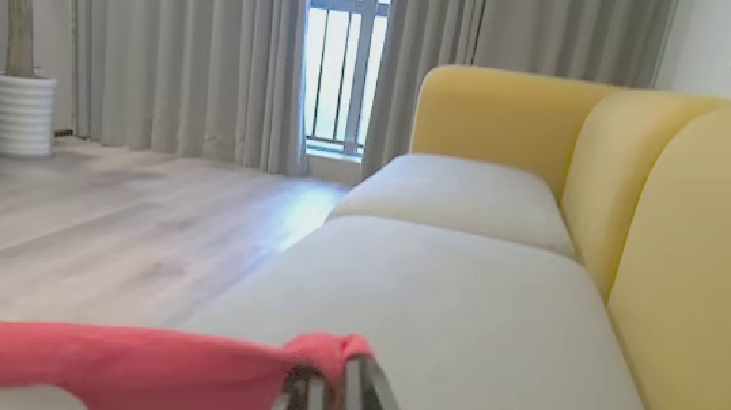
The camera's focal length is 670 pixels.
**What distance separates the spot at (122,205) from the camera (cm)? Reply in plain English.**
Looking through the camera, the spot at (122,205) is about 255.3 centimeters away.

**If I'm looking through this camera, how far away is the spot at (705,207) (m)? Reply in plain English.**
The spot at (705,207) has a depth from the camera of 0.902 meters.

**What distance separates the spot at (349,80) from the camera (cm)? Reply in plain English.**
Along the camera's viewing axis, the spot at (349,80) is 369.3 centimeters out.

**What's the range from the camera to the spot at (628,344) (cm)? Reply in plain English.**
The estimated depth of the spot at (628,344) from the camera is 105.7 centimeters.

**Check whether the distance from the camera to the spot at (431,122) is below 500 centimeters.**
yes

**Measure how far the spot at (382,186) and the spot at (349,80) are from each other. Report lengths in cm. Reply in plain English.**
The spot at (349,80) lies at a distance from the spot at (382,186) of about 202.0 centimeters.

